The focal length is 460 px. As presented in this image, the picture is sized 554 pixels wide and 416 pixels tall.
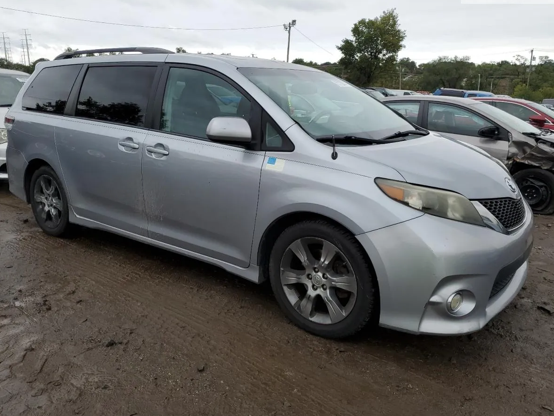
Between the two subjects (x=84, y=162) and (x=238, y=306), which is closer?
(x=238, y=306)

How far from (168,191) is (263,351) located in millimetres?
1405

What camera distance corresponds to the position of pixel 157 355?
9.32 feet

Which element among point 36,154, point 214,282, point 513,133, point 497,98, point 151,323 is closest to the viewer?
point 151,323

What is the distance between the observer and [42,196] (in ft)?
15.9

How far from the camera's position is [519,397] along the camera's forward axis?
2511 millimetres

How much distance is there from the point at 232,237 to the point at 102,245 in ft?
6.85

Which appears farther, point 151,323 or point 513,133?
point 513,133

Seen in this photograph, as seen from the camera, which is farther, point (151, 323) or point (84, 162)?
point (84, 162)

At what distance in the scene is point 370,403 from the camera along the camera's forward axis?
2465 mm

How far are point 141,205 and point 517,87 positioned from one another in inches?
2444

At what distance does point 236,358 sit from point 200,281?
116 centimetres

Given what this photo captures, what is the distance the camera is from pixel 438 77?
239 ft

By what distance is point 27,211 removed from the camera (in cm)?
598

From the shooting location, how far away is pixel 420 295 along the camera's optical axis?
102 inches

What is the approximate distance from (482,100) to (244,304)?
7478mm

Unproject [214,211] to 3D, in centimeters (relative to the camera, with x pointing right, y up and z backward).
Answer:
(-45, -2, -332)

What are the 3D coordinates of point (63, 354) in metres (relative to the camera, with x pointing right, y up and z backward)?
(-1.30, -0.89, -2.83)

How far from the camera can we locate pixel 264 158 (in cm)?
308

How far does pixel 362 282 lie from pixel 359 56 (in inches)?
1957

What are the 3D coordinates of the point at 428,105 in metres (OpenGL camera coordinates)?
(2.26, 1.54, -6.97)

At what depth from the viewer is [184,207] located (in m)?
3.48

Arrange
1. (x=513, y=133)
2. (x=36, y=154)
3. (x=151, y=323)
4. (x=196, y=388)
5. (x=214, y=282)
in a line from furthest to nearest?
(x=513, y=133) > (x=36, y=154) > (x=214, y=282) > (x=151, y=323) > (x=196, y=388)
